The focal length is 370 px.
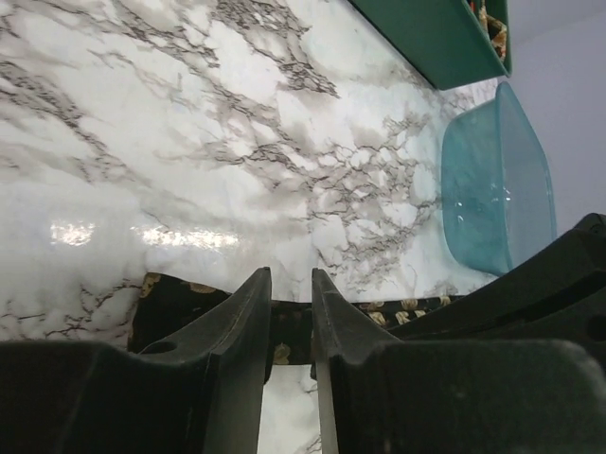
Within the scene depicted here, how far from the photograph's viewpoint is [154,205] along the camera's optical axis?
0.182m

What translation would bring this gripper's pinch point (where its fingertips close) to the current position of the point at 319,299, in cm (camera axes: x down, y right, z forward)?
(0.2, 1.1, -3.7)

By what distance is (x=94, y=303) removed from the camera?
0.158 m

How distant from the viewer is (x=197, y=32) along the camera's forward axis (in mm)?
209

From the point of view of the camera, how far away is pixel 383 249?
1.136ft

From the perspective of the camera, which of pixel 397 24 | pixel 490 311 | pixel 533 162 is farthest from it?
pixel 533 162

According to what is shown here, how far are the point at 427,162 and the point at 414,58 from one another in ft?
0.385

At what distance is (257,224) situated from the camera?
0.758 feet

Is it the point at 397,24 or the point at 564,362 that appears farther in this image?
the point at 397,24

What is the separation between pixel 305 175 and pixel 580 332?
19.3 centimetres

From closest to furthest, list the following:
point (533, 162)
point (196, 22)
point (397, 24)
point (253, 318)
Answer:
point (253, 318) < point (196, 22) < point (397, 24) < point (533, 162)

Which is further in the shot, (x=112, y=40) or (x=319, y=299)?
(x=112, y=40)

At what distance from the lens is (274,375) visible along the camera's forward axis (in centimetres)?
23.2

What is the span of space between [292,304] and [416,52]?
319mm

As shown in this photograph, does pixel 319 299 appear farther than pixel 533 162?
No

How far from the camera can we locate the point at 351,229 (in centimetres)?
30.8

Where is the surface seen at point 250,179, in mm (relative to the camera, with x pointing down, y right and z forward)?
(-32, -34, 230)

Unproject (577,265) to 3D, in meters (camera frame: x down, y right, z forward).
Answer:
(0.011, 0.089, 0.120)

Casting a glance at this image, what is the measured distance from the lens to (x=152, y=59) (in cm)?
18.7

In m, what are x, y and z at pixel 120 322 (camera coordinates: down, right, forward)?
(0.041, -0.083, 0.165)

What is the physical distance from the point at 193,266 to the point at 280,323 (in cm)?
6.2

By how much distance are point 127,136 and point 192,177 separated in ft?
0.124

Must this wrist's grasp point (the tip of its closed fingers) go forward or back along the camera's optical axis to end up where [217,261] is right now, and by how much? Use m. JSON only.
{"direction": "forward", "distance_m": 0.058}

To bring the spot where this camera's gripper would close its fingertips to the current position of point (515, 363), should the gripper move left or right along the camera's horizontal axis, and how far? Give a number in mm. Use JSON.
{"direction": "right", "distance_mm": 25}

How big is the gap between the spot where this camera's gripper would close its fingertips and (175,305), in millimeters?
57

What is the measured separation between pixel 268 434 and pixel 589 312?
18.6cm

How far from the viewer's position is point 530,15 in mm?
698
